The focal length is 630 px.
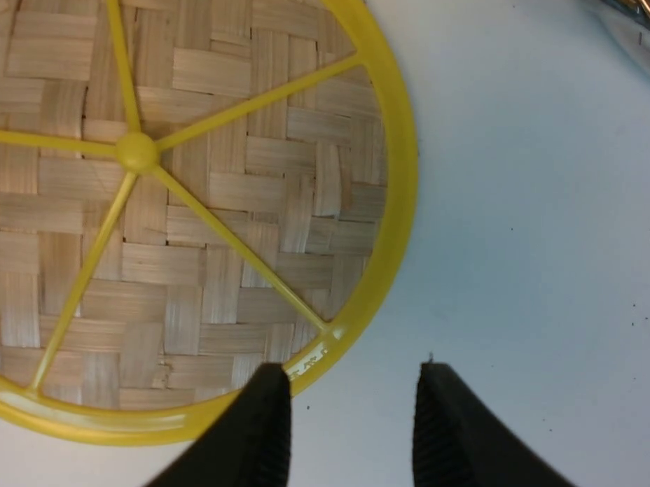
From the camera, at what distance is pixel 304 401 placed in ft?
0.895

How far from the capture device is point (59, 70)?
0.241m

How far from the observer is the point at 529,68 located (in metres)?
0.291

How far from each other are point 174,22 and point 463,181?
139 millimetres

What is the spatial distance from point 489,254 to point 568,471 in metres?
0.111

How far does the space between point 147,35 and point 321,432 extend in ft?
0.580

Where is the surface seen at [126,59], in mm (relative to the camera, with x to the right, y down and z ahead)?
(-74, -69, 241)

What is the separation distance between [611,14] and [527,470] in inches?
9.83

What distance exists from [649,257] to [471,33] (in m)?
0.139

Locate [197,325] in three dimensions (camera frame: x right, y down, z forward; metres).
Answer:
(-0.050, 0.032, 0.253)

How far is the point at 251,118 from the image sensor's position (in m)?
0.251

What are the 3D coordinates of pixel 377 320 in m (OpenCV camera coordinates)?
(0.023, 0.034, 0.279)

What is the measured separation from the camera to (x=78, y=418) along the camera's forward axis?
9.86 inches

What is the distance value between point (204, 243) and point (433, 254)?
0.103 metres

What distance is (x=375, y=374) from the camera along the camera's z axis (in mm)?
278

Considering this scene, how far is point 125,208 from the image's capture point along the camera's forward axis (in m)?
0.241

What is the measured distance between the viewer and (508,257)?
11.45 inches

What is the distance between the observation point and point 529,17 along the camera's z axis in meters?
0.291
